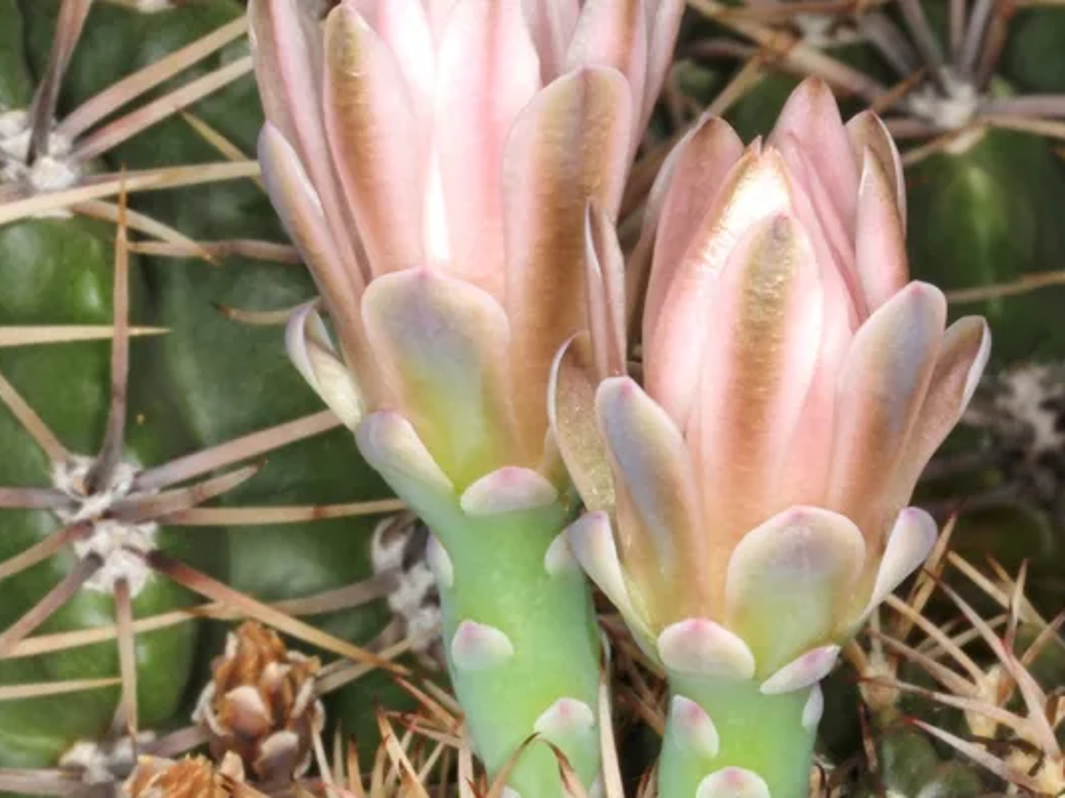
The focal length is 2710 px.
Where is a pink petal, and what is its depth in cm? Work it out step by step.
Pixel: (551, 218)
Edge pixels: (523, 425), (583, 70)
Apparent size = √((583 - 523)² + (425 - 70)²) = 360 px
Real size ≈ 2.0 cm
Depth = focal length · real size / apparent size = 2710 · 2.0 / 360 = 15.1 cm
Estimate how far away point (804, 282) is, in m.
0.140
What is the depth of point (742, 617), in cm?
14.9
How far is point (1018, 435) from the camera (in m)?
0.222
